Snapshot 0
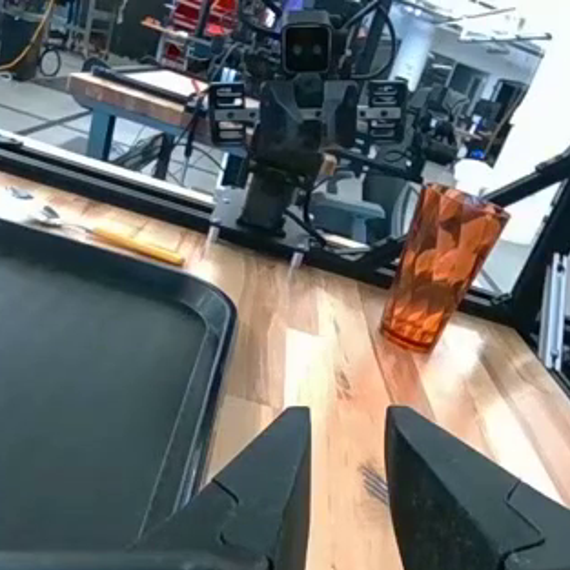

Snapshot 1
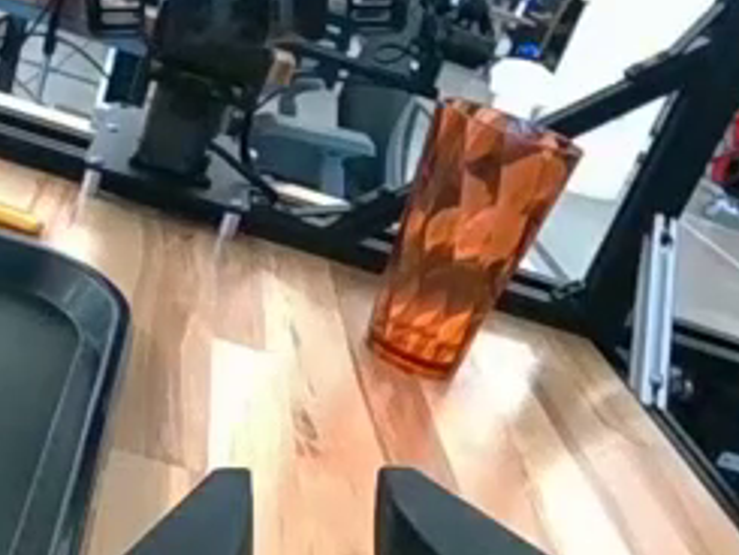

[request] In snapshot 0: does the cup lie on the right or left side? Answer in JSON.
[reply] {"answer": "right"}
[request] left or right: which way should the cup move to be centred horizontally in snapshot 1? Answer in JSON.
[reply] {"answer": "left"}
